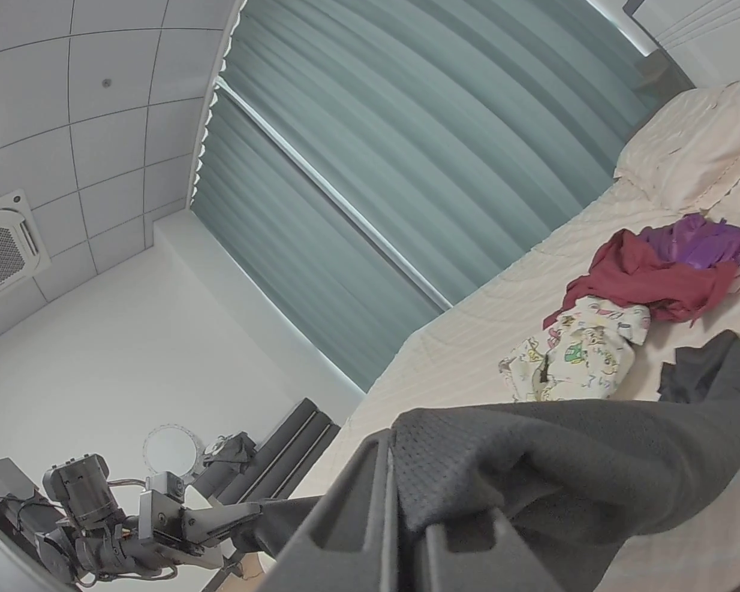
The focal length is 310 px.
At what distance from the camera does the spot at 668,160 appear?
approx. 19.8 inches

Depth difference? the spot at 123,405 vs. the spot at 629,340.
approx. 77.0 inches

I want to know how far the spot at 261,293 is from the camera.
approx. 125.4 inches

I want the depth gap: how far behind the spot at 538,323 is the spot at 234,51?
approx. 42.9 inches

distance from camera to the spot at 673,256?
approx. 14.4 inches

What is the direct line distance between the spot at 261,293 and the spot at 673,256?
approx. 128.3 inches

